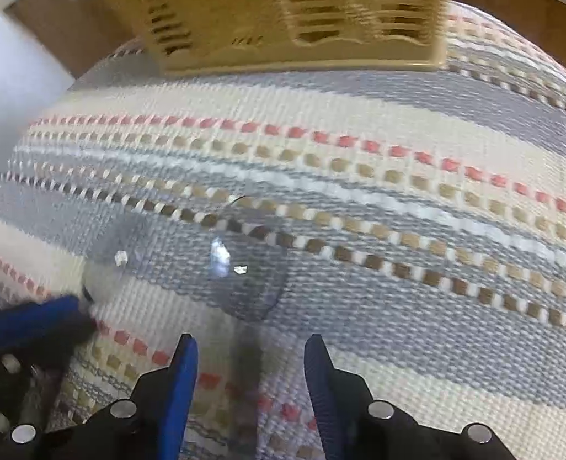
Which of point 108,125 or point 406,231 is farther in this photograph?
point 108,125

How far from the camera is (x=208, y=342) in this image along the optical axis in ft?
0.464

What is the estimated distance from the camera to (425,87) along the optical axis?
0.165 meters

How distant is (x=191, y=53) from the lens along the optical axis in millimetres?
186

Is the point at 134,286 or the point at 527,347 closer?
the point at 527,347

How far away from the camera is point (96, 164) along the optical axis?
0.196 metres

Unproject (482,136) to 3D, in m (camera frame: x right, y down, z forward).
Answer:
(0.103, -0.050, 0.149)

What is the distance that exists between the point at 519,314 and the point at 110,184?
22.7 centimetres

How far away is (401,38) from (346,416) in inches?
6.87

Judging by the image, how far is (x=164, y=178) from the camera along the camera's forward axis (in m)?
0.178

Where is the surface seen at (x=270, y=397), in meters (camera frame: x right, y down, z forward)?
(-0.004, 0.069, 0.128)

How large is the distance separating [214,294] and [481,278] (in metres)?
0.119

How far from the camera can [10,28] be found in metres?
0.343

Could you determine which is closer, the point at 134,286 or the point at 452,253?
the point at 452,253

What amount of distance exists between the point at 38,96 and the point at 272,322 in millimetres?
589

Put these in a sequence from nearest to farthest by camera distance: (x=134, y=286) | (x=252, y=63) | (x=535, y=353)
(x=535, y=353)
(x=134, y=286)
(x=252, y=63)

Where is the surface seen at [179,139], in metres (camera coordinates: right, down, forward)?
(-0.058, -0.053, 0.185)

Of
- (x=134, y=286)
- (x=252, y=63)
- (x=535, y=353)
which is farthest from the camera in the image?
(x=252, y=63)

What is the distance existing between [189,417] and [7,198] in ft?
0.770

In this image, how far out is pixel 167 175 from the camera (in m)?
0.178

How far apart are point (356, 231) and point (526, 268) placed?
8.2 cm

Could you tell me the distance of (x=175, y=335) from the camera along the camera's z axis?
0.477 feet

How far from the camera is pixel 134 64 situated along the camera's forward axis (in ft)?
0.744
